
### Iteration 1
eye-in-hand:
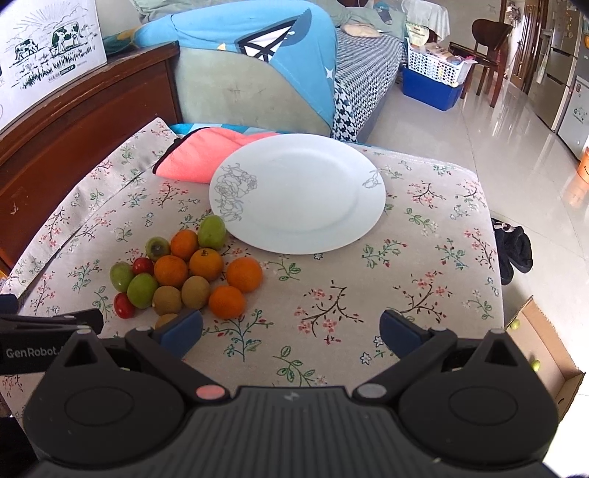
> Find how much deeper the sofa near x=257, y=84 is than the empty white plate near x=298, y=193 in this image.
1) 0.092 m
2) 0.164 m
1)

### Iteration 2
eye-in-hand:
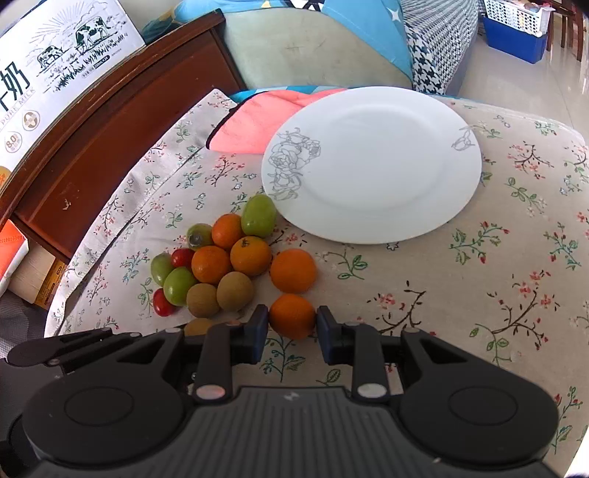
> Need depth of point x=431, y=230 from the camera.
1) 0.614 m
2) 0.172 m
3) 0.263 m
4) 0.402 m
2)
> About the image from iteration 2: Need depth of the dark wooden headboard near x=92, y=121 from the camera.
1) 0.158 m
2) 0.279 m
2)
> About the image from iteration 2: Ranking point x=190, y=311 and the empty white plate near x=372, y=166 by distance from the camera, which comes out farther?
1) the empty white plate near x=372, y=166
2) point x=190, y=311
1)

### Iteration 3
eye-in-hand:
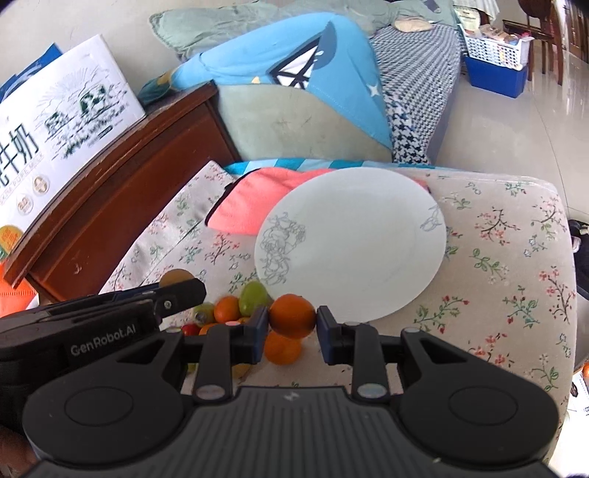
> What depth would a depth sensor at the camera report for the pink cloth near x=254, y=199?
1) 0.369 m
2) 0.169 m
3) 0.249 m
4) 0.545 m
1)
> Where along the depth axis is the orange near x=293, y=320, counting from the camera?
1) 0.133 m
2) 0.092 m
1)

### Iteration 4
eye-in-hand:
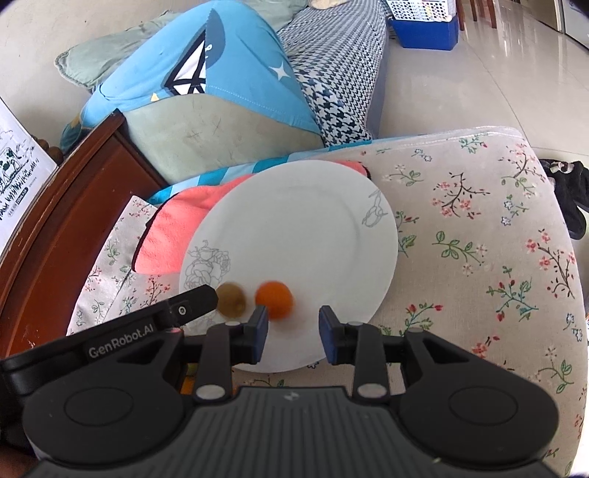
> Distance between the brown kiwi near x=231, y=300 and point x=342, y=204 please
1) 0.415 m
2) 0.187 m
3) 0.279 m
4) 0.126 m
4)
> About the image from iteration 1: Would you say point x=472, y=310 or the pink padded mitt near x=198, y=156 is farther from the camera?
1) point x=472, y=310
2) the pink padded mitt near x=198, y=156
2)
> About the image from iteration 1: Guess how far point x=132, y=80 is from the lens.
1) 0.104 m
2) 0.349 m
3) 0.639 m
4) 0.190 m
2)
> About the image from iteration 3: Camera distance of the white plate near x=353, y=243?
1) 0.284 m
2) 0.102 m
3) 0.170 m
1)
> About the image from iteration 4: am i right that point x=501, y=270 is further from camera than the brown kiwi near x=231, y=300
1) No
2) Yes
1)
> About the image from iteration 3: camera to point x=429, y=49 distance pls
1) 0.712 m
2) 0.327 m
1)
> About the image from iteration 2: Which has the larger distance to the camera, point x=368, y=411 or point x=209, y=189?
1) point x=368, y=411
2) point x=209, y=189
2)
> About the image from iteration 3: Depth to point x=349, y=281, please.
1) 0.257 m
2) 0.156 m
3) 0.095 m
1)
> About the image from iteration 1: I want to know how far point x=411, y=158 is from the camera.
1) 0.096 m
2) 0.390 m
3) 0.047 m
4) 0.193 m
2)
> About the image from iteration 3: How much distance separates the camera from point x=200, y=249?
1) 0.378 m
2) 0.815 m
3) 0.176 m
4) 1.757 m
1)
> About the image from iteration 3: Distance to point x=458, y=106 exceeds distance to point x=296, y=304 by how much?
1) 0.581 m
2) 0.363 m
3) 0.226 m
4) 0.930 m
4)
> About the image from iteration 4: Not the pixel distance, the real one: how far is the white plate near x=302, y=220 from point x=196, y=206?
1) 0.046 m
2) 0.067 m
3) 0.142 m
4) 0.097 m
3)
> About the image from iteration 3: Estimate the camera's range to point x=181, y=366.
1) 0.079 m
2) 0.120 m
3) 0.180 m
1)
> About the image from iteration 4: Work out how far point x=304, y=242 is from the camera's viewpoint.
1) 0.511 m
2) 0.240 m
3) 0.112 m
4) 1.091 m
2)
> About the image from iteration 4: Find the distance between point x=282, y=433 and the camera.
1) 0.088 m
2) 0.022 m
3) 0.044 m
3)
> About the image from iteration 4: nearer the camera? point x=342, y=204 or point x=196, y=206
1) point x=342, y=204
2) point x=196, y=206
1)
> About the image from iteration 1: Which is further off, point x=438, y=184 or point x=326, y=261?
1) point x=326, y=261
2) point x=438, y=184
2)
